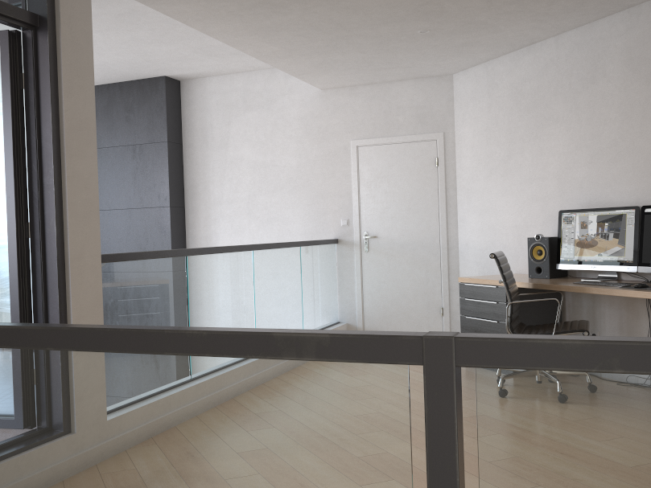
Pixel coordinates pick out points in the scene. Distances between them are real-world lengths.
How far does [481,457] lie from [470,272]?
5.93 meters

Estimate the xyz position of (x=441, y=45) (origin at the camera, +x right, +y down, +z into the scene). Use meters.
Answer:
(0.96, -1.66, 5.99)

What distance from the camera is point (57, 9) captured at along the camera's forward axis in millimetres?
3553

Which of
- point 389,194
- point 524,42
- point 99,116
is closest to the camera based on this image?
point 524,42

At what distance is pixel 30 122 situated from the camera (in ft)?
11.6

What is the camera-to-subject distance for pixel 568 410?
1152 mm

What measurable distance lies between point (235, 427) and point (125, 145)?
23.9 feet

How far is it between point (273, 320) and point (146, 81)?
11.7 ft

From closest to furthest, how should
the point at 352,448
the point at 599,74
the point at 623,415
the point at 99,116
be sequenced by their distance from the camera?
the point at 623,415, the point at 352,448, the point at 599,74, the point at 99,116

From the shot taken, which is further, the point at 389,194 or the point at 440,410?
the point at 389,194

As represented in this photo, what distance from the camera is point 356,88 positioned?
750 cm

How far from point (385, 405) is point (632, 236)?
436 cm

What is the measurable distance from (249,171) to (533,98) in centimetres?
323

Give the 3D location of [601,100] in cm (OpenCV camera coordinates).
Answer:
(207, -108, 546)

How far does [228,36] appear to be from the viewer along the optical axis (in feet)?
17.8

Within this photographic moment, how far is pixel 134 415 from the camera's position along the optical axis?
144 cm

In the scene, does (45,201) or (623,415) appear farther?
(45,201)

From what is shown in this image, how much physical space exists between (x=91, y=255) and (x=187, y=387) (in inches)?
99.7

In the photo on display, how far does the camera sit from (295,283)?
6562 mm

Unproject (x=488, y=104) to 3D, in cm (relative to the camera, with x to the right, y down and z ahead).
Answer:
(150, -130, 668)

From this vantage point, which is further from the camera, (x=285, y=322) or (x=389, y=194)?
(x=389, y=194)

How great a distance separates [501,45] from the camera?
609cm

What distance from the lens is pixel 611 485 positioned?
113cm
